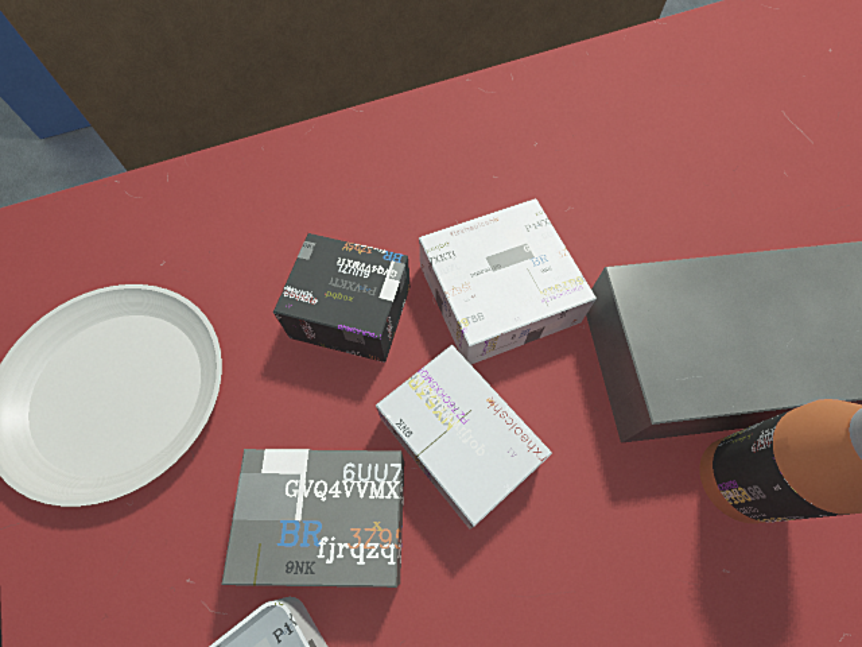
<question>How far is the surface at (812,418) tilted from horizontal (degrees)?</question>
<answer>64</answer>
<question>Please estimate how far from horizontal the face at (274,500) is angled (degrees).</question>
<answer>0</answer>
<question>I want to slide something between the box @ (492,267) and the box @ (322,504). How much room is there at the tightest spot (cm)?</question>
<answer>7</answer>
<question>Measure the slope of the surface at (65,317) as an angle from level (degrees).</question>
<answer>41</answer>
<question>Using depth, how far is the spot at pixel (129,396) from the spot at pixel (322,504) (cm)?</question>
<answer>15</answer>
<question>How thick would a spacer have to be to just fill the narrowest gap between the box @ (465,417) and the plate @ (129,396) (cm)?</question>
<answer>10</answer>
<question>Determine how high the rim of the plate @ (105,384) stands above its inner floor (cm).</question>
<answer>1</answer>
